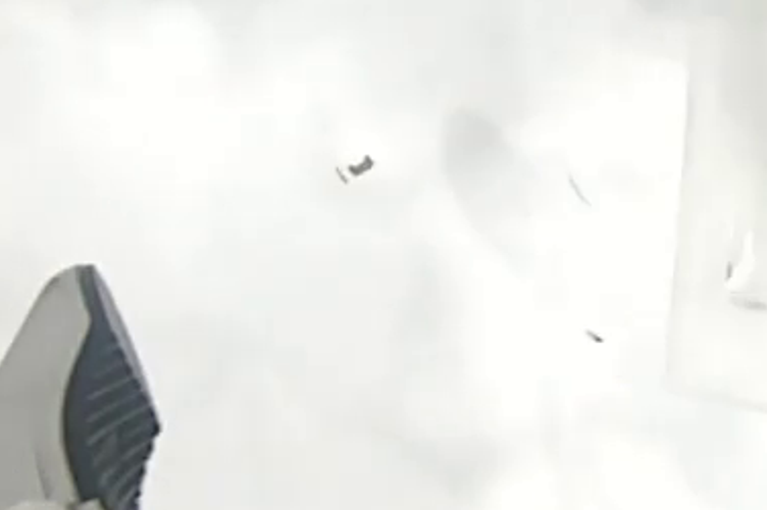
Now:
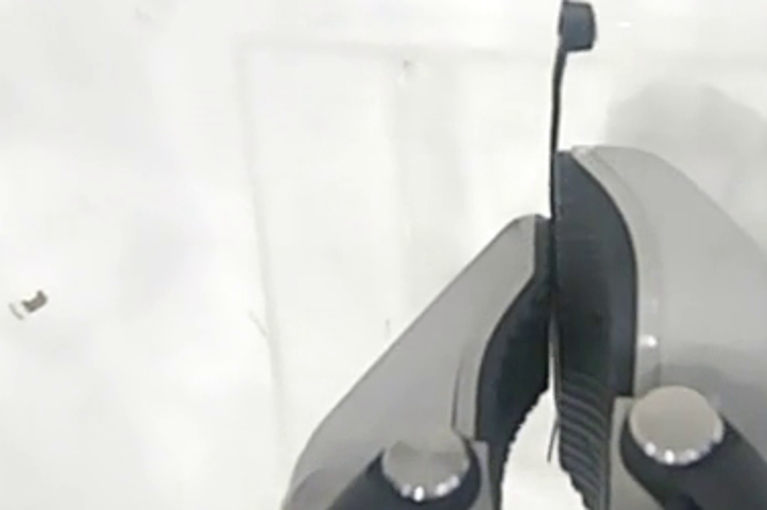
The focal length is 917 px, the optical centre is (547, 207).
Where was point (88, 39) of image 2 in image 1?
out of view
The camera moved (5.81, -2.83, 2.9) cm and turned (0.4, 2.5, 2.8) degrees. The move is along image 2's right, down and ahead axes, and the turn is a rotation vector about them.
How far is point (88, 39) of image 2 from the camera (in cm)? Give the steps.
In image 1: out of view, so can't triangulate
Depth by eye ≈ 18.3 cm
